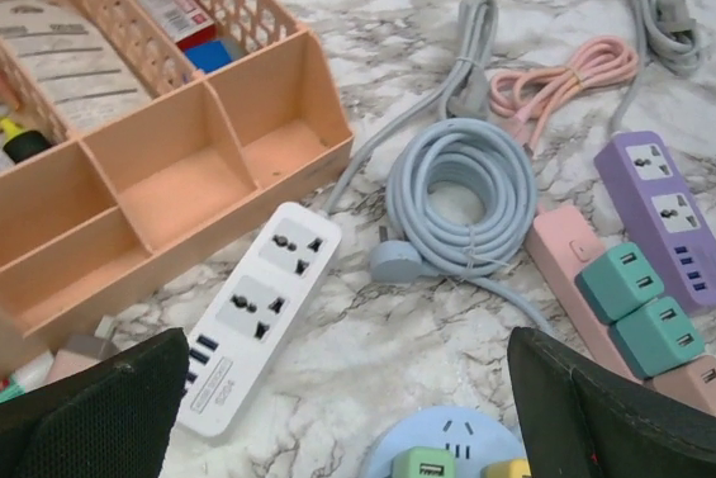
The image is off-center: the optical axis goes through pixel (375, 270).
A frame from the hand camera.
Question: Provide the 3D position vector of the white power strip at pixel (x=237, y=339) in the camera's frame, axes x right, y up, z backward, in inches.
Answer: (-3.2, -1.6, -12.9)

